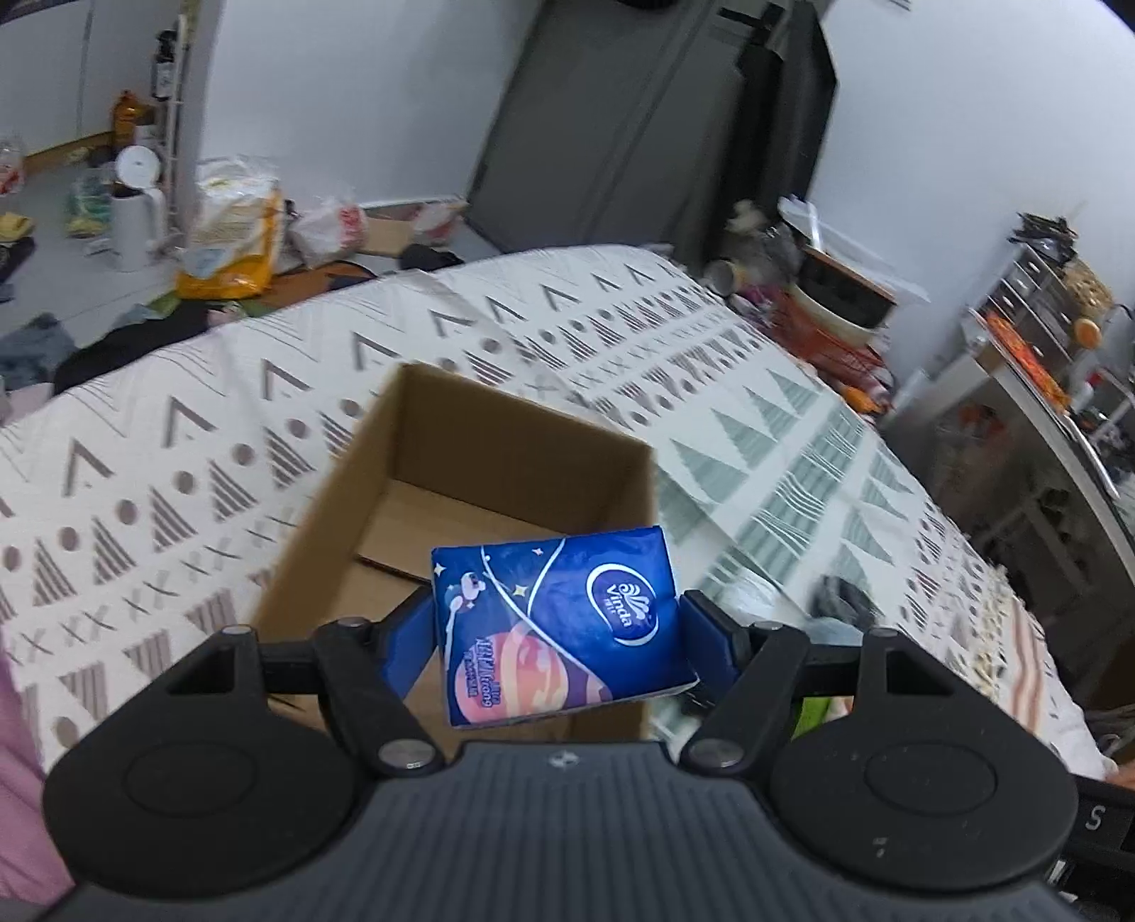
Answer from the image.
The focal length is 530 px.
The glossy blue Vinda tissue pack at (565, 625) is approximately 65 mm in width.
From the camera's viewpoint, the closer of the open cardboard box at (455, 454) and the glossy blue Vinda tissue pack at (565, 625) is the glossy blue Vinda tissue pack.
